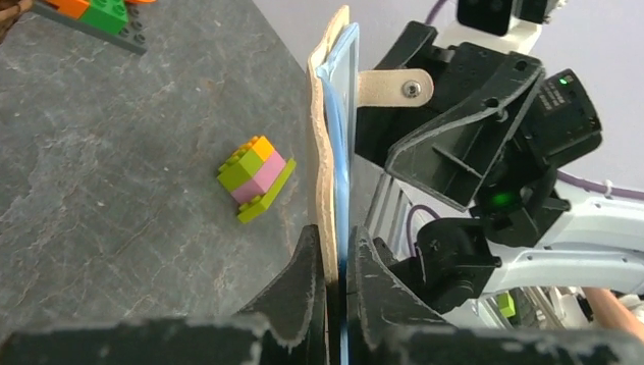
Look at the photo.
At what distance from the camera does the surface at <76, 124> appear? -> 32.3 centimeters
At what distance from the camera does the surface at <550, 292> appear? -> 126.3 centimeters
At what distance from the camera does the surface at <16, 307> appear? -> 23.9 centimeters
At what distance from the camera does the surface at <496, 324> appear? -> 82.9 centimeters
At what distance from the camera does the surface at <170, 2> appear? -> 49.6 centimeters
At what distance from the camera does the surface at <213, 54> appear? -> 51.5 centimeters
